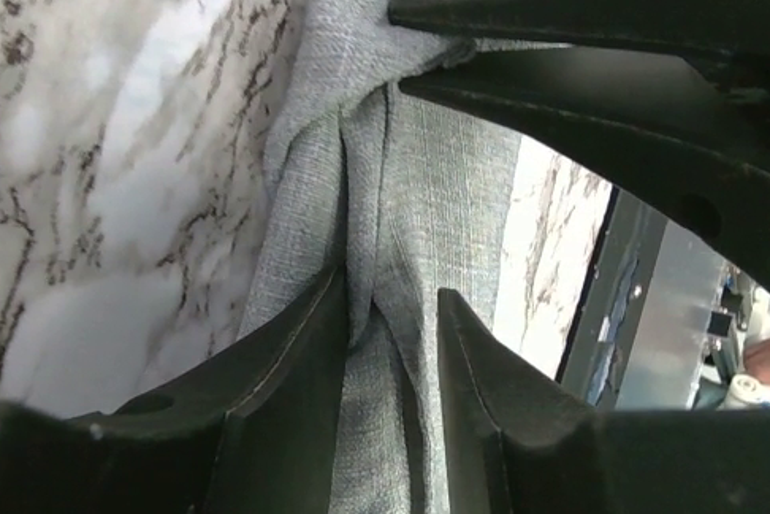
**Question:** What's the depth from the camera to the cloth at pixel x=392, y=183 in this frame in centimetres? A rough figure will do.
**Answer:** approx. 15 cm

